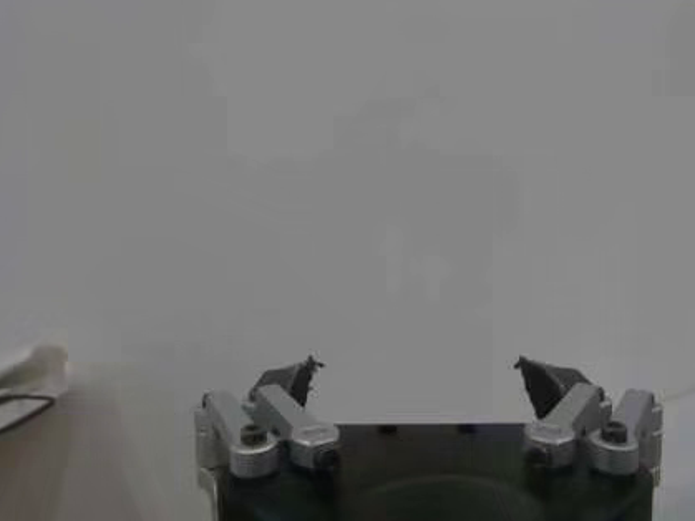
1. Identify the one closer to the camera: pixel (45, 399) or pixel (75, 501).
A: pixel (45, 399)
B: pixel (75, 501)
A
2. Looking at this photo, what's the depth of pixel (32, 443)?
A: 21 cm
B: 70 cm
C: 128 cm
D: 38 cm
B
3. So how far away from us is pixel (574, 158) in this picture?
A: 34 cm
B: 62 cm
B
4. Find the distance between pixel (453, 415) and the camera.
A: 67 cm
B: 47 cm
A
